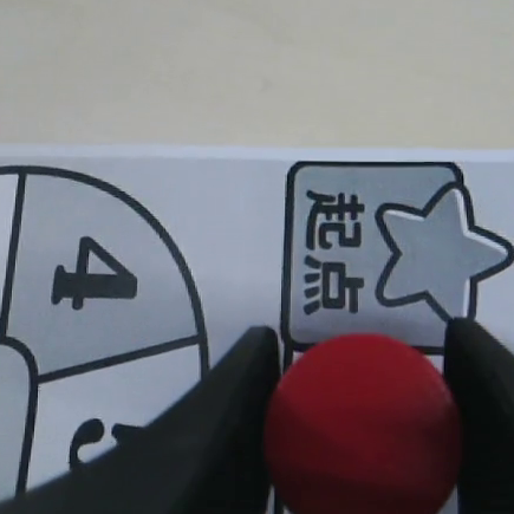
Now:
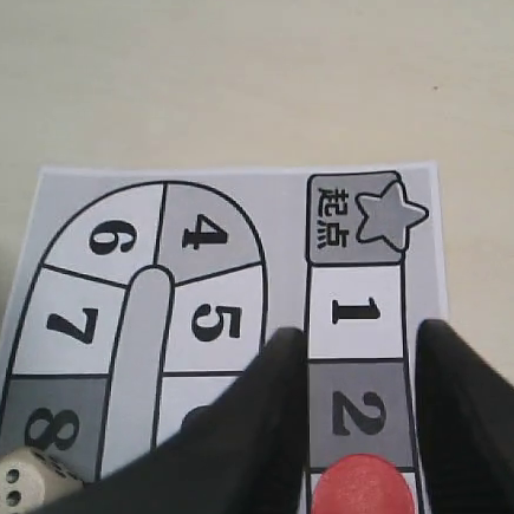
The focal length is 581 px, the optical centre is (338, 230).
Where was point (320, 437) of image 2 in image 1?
out of view
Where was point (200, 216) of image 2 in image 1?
[86, 242]
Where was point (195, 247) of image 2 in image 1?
[76, 304]
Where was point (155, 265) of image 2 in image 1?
[2, 337]
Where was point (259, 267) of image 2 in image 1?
[194, 348]
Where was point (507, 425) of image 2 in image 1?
on the gripper
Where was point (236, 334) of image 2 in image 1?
hidden
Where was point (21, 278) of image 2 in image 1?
out of view
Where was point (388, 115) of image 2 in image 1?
[442, 42]
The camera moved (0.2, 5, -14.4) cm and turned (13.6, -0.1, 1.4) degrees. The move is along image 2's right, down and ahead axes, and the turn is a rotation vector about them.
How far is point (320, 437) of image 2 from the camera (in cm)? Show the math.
Same point in image 1: out of view, so can't triangulate
Depth by eye: about 25.4 cm
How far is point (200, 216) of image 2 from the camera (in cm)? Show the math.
Same point in image 1: (86, 242)
Lens distortion: small
With the camera's turn undone = (86, 242) rotated by (-13.6, 0.1, -1.4) degrees = (80, 390)
Parallax in y = 390 - 216 = 174 px
Pixels from centre = 390 - 230 = 160 px
Depth = (focal length * move down - pixels from centre * move ahead) / parallax = (581 * 5 - 160 * (-14.4)) / 174 = (2905 - (-2304)) / 174 = 5209 / 174 = 29.9 cm
